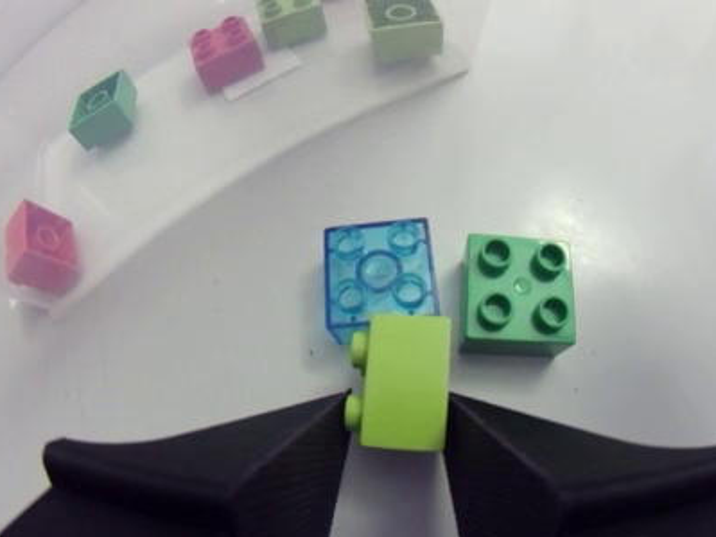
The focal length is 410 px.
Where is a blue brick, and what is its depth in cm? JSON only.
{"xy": [381, 279], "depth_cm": 11.4}
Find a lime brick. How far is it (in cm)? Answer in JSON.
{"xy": [406, 381], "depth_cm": 9.9}
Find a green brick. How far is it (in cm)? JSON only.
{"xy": [519, 295], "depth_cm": 10.9}
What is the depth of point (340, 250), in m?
0.12
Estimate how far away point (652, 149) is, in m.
0.15
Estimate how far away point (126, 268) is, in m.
0.14
